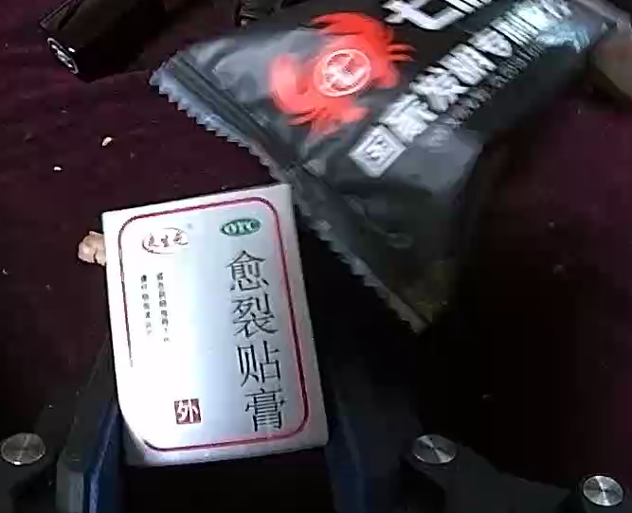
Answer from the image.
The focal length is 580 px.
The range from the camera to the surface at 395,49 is 4.5 in.
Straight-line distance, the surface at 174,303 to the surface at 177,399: 0.6 in.
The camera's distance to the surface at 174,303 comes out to 3.7 in.
